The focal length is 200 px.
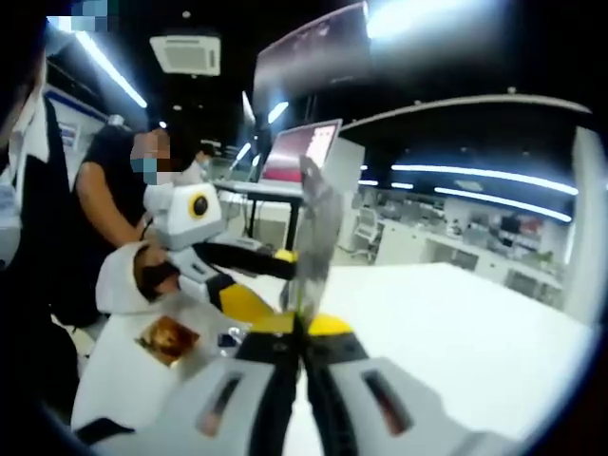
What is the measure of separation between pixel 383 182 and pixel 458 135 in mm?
2640

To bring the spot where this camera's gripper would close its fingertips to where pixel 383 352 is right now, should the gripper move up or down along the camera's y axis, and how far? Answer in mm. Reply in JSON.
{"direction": "down", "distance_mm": 112}

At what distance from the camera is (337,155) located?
4496 mm

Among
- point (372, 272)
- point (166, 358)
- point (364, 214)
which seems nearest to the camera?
point (166, 358)

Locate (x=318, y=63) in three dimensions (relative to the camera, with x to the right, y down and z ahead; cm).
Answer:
(5.3, -53.1, 49.1)

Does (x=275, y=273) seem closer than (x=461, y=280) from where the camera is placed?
Yes

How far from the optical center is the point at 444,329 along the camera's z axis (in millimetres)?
256

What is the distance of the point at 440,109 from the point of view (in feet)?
6.96

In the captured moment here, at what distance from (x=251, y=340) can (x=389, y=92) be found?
3.28 m

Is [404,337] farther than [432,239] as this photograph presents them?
No

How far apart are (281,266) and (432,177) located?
19.190 feet

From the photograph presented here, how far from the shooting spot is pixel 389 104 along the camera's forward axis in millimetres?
2624

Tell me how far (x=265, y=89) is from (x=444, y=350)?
1.02 meters

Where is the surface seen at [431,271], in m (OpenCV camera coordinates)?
(0.494, 0.176, 0.632)

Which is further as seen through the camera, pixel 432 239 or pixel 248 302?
pixel 432 239

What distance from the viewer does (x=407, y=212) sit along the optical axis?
4.68 metres

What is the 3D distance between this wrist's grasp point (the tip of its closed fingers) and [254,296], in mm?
61

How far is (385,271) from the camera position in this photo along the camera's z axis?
1.865ft

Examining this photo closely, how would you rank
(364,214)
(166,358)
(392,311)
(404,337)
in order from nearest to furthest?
(166,358) → (404,337) → (392,311) → (364,214)

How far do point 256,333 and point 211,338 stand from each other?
0.518ft

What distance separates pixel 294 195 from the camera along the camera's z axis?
19.85 inches

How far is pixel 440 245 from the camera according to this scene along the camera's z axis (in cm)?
222.9

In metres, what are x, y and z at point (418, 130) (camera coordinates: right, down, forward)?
(2.241, -1.831, 3.058)

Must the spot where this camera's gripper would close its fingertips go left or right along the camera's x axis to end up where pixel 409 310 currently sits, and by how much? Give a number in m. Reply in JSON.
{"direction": "right", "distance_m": 0.204}

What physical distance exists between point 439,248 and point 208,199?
2848mm

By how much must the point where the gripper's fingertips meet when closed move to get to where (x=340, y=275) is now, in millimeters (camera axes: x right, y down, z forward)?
(84, 70, 355)

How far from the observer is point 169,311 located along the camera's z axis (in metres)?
0.20
